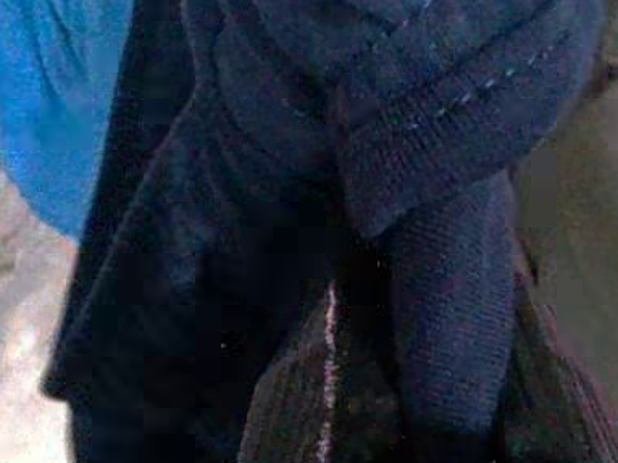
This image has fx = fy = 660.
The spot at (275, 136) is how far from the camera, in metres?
It's roughly 0.089 metres from the lens.
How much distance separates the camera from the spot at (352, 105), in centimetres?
About 6.8 centimetres.
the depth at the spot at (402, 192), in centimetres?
Maybe 6.5 centimetres.
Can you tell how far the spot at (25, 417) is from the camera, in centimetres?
81.5 centimetres or so.
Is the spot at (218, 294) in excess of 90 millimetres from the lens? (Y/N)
Y
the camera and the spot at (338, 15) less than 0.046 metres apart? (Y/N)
N
